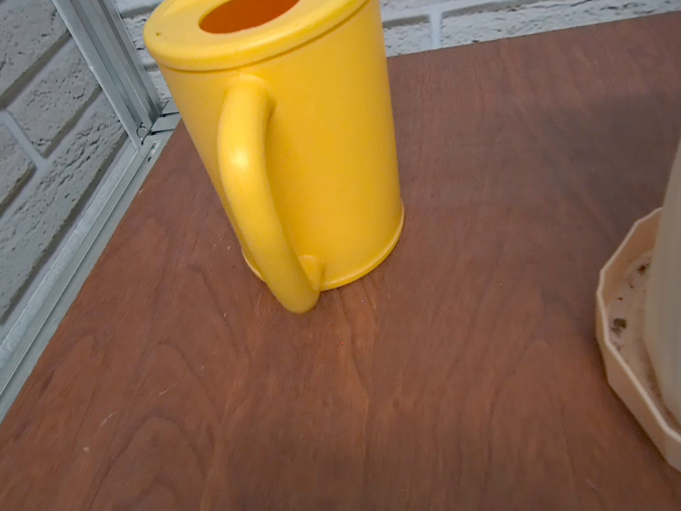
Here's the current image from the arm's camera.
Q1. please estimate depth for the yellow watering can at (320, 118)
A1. About 175 mm.

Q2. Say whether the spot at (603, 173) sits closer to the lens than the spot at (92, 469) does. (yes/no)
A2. No.

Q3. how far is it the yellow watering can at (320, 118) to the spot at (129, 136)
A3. About 345 mm.

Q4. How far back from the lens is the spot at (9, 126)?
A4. About 332 mm.

